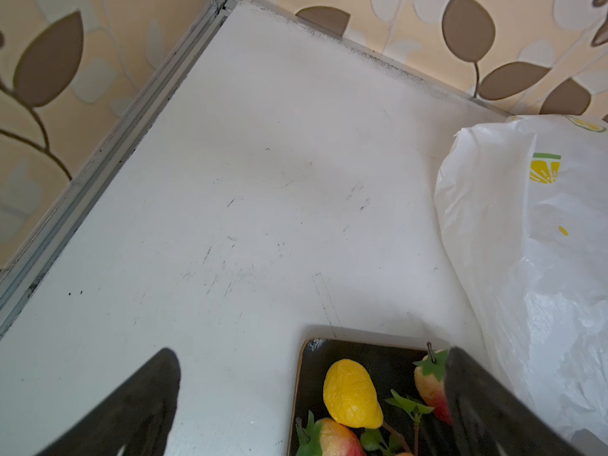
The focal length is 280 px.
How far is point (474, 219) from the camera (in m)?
0.339
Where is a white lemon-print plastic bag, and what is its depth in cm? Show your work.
Position in the image: (578, 229)
Edge pixels: (575, 117), (575, 432)
Span in pixels = 432 - 117 = 315 px
Real span: about 37.0 cm
Distance from the camera = focal length * real span / span in pixels = 280 * 37.0 / 315 = 32.9 cm
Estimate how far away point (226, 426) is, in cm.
29.2
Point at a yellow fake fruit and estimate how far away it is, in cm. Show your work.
Position in the image: (349, 391)
Edge pixels: (325, 404), (374, 389)
Span in pixels = sqrt((374 - 325)^2 + (404 - 389)^2) = 51 px
Real span: about 5.0 cm
Distance from the camera = focal length * real span / span in pixels = 280 * 5.0 / 51 = 27.5 cm
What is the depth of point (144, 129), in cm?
39.1
